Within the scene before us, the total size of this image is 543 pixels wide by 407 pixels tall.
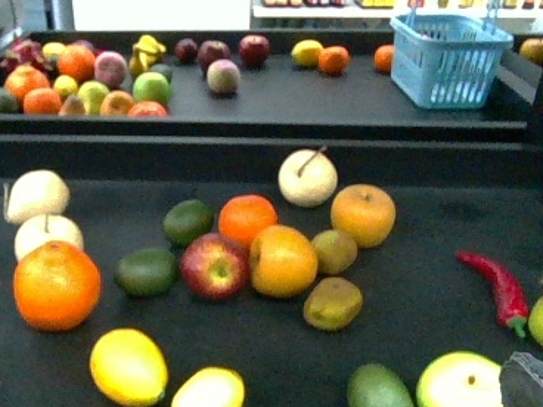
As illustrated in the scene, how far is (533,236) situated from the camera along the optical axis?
922 mm

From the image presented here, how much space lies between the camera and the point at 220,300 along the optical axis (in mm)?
729

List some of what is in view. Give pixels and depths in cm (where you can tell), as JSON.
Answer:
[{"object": "lemon", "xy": [210, 404], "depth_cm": 50.1}, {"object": "shelf", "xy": [168, 157]}, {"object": "red chili", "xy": [499, 283], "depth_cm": 76.4}]

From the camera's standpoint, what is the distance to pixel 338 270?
30.10 inches

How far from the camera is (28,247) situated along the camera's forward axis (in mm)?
695

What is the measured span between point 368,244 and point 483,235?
19.5 cm

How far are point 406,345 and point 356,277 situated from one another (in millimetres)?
139

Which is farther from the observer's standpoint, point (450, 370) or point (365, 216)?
point (365, 216)

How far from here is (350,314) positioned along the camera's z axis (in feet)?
2.215

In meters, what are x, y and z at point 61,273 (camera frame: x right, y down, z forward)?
(-0.230, 0.077, 0.619)

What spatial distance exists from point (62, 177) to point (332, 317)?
1.889ft

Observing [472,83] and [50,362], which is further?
[472,83]

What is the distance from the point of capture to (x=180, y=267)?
0.716 meters

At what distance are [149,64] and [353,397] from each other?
122.0 cm

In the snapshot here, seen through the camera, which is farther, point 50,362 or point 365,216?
point 365,216

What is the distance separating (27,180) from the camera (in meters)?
0.852

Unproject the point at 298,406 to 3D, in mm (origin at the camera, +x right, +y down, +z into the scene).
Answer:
(27, 203, 582)

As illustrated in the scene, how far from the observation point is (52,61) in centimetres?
149.1
